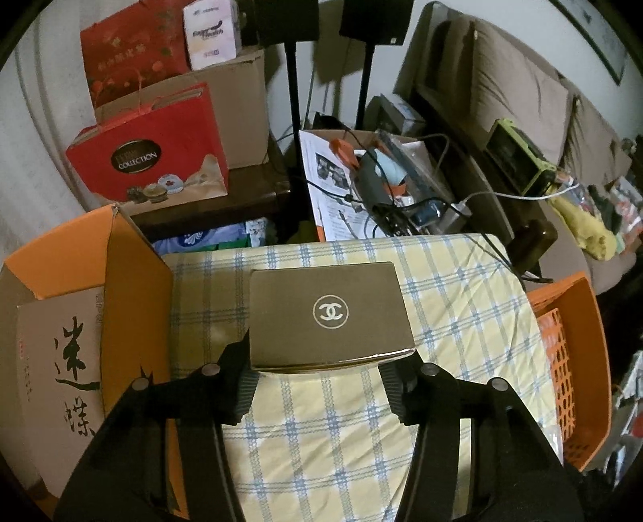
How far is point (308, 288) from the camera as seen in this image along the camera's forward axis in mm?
76

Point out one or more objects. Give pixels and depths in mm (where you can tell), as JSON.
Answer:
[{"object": "orange cardboard box", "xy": [80, 281]}, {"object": "yellow checked tablecloth", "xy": [342, 434], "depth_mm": 143}, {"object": "Chanel logo", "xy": [328, 313], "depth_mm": 72}, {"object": "orange basket", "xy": [579, 361]}]

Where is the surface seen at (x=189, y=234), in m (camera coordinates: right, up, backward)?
(-0.302, 0.058, -0.519)

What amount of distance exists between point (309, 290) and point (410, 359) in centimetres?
4.6

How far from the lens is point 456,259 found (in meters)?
0.224

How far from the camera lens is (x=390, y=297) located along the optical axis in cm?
7.7

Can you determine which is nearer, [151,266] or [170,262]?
[151,266]

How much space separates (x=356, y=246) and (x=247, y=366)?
0.165 metres

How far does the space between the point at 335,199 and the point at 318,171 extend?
2.76 inches

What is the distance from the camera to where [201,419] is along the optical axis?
0.171 feet

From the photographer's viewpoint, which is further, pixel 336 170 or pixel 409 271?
pixel 336 170

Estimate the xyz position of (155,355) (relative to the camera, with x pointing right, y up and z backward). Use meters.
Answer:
(-0.114, -0.067, -0.136)

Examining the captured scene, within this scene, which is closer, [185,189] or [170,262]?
[170,262]

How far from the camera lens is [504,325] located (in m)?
0.186

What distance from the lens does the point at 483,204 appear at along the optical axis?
40.1 centimetres

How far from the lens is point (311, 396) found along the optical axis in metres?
0.158

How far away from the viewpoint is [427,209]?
18.88 inches

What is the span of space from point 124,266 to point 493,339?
0.298m
